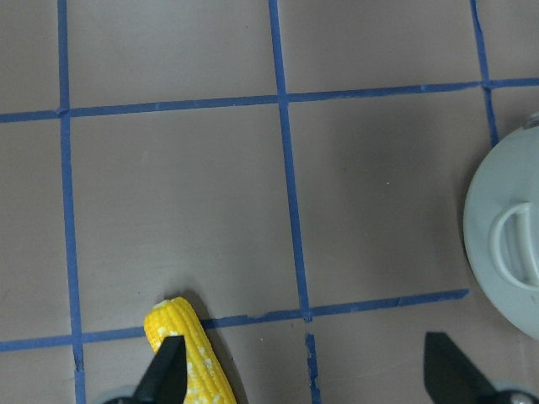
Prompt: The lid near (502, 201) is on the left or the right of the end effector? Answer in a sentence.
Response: To bring the tool in line with the lid near (502, 201), nudge it right.

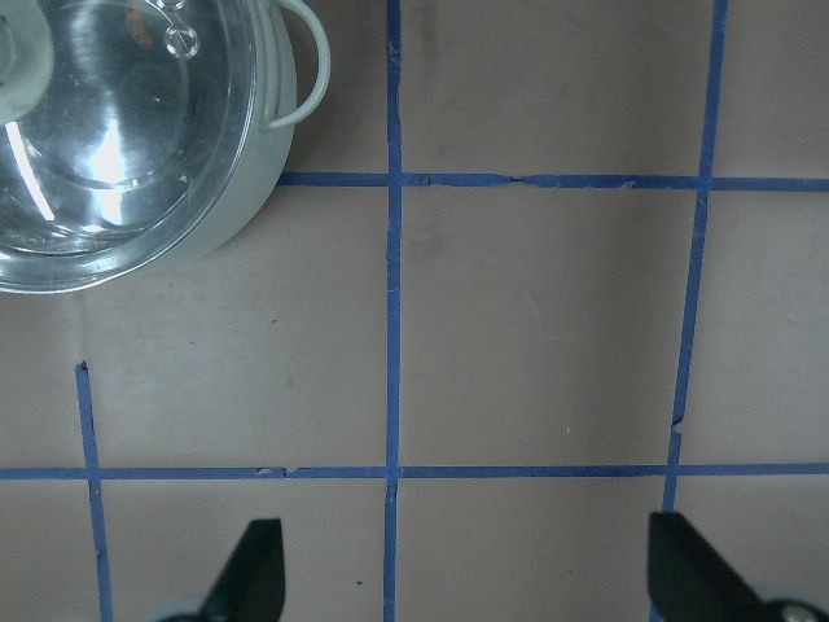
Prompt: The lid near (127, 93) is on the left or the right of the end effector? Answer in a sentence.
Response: To bring the tool in line with the lid near (127, 93), nudge it left.

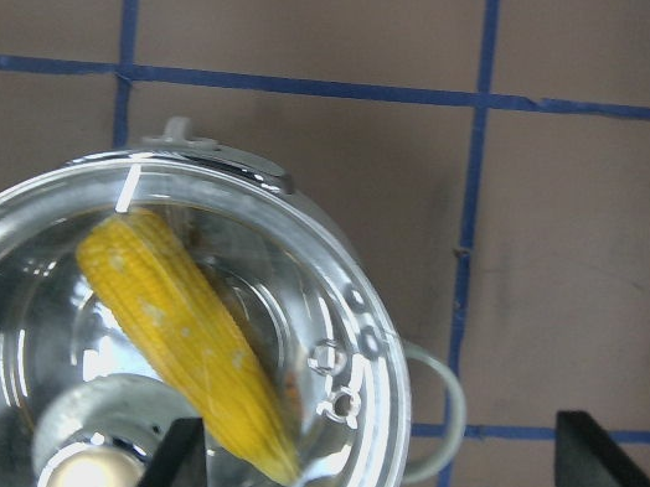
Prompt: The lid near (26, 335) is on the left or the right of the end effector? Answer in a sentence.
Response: To bring the tool in line with the lid near (26, 335), nudge it left.

